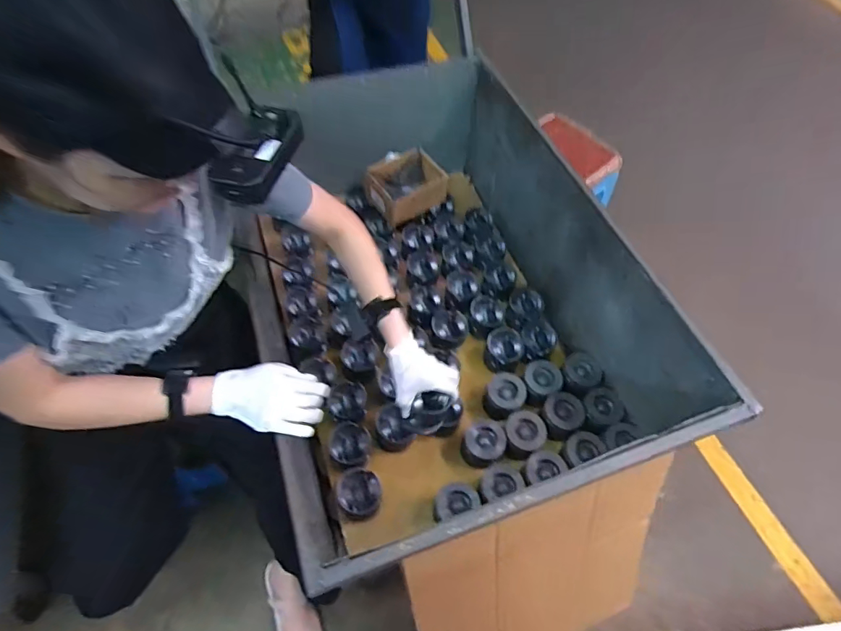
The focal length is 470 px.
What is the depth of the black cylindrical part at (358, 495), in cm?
101.7
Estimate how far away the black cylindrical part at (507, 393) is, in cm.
114.9
